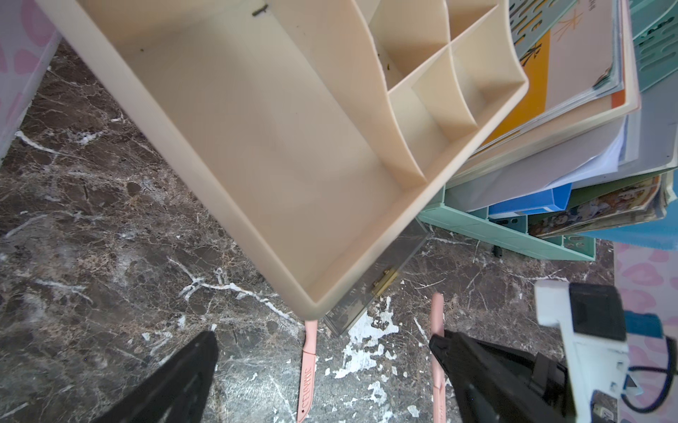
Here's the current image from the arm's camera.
### Is the pink knife at <307, 381> within a radius of 20 centimetres around the gripper fingertips? True or false?
False.

